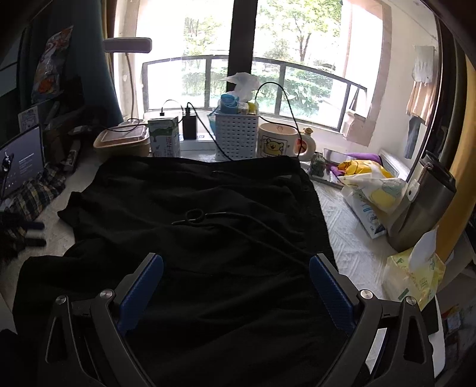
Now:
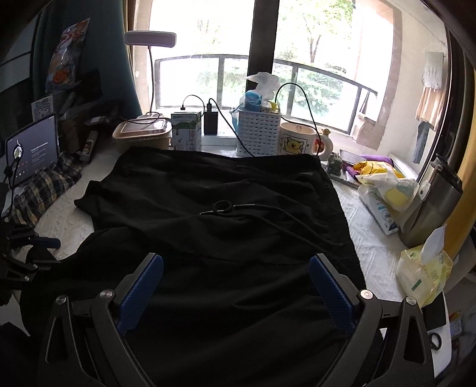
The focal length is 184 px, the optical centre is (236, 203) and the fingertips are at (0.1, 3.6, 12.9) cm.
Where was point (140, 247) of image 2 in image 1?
[111, 260]
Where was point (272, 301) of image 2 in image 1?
[239, 315]
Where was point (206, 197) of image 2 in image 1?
[179, 206]
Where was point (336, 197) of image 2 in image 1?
[316, 201]
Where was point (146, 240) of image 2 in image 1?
[116, 252]
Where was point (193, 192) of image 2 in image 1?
[166, 201]
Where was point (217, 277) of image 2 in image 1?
[184, 289]
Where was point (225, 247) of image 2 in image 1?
[193, 259]
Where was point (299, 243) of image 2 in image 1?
[270, 253]
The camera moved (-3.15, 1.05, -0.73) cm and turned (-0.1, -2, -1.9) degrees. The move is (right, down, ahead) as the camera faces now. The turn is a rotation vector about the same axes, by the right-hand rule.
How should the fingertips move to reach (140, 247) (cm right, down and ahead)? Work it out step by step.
In image 1: (111, 260)
Lens distortion: too large to triangulate
Depth ≈ 18.4 cm
Right of the camera ≈ -10.9 cm
Down from the camera ≈ 5.0 cm
Offset = (right, down, depth) - fingertips = (-10.9, 5.0, 18.4) - (0.1, 3.6, 12.9) = (-11.0, 1.4, 5.5) cm
Would closing now pinch that exact spot? no
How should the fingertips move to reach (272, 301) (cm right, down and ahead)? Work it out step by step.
In image 1: (239, 315)
Lens distortion: too large to triangulate
Depth ≈ 16.1 cm
Right of the camera ≈ 3.6 cm
Down from the camera ≈ 9.7 cm
Offset = (right, down, depth) - fingertips = (3.6, 9.7, 16.1) - (0.1, 3.6, 12.9) = (3.5, 6.1, 3.2) cm
Would closing now pinch that exact spot? no
